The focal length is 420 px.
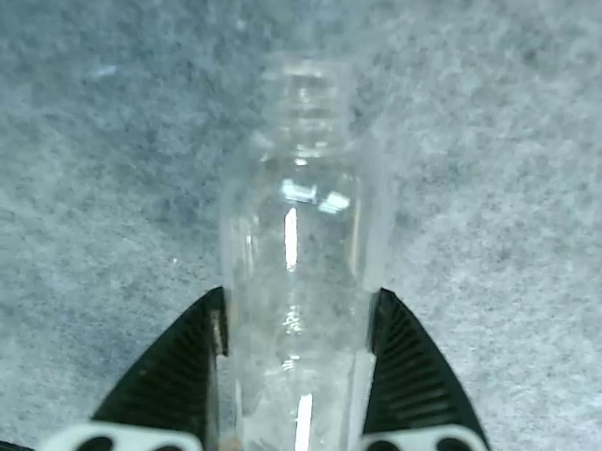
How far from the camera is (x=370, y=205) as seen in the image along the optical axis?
11.7cm

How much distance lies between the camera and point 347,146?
0.11m

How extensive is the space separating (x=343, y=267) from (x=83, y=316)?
0.10 m

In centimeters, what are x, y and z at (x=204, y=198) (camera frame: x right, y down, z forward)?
(-2.8, -0.8, 12.6)

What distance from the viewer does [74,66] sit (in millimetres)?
111

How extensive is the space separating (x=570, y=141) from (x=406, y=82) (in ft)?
0.15

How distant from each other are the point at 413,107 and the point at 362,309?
60 millimetres

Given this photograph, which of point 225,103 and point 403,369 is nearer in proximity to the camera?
point 403,369

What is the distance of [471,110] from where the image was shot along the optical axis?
10.5cm

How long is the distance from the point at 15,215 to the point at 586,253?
17.3 centimetres

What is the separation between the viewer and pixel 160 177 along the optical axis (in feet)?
0.41

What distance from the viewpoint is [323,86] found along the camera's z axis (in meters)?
0.11

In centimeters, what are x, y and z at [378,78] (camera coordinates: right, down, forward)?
(1.9, -3.6, 10.4)

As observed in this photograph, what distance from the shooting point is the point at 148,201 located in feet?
0.42

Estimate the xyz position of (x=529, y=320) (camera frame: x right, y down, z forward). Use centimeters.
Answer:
(7.4, 3.1, 13.6)

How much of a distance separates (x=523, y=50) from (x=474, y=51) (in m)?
0.01

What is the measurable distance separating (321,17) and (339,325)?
0.09m

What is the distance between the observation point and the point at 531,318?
0.443 ft

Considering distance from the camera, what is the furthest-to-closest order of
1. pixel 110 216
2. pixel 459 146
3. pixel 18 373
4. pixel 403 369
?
1. pixel 18 373
2. pixel 110 216
3. pixel 459 146
4. pixel 403 369

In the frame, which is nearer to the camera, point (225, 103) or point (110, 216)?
point (225, 103)

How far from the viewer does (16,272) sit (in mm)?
147

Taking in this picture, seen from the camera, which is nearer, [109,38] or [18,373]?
[109,38]

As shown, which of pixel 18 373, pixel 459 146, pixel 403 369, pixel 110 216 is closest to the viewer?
pixel 403 369
